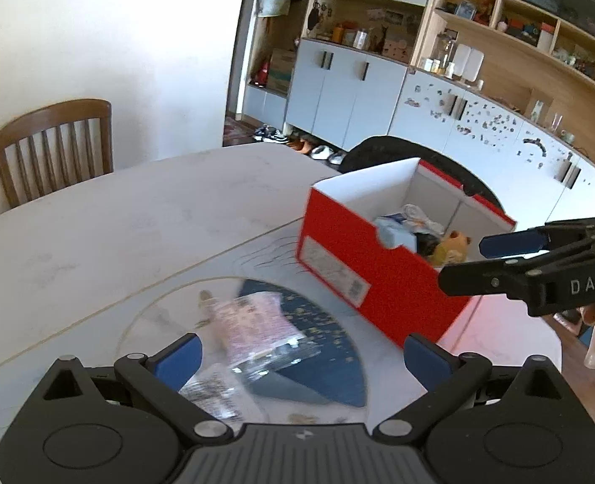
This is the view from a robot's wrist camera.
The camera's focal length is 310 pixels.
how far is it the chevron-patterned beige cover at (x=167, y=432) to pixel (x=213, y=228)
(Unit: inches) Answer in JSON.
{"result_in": null}
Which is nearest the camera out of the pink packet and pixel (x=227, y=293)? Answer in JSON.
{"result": "pink packet"}
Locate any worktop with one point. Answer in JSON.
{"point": [118, 229]}
